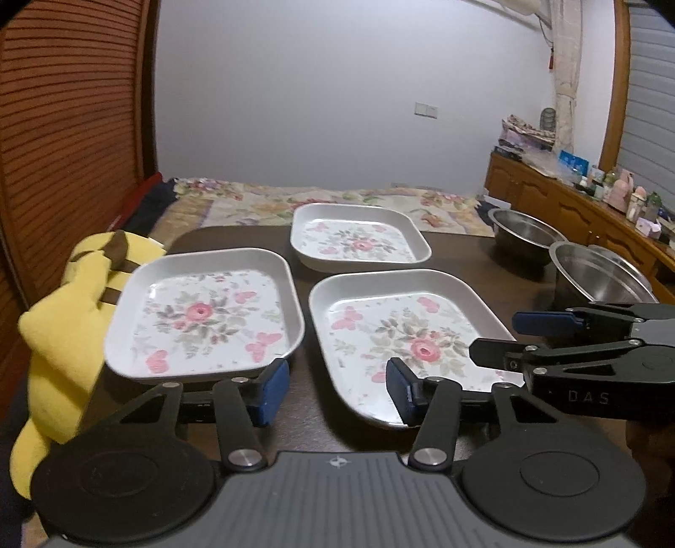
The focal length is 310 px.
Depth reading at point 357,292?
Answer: roughly 28.7 cm
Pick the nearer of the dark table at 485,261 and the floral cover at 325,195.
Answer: the dark table
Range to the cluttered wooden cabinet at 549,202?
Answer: roughly 151.8 cm
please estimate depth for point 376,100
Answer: roughly 182.1 cm
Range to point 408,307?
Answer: roughly 28.5 cm
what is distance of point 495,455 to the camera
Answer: roughly 5.6 cm
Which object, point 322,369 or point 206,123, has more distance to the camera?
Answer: point 206,123
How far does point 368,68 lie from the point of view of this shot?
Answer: roughly 167.6 cm
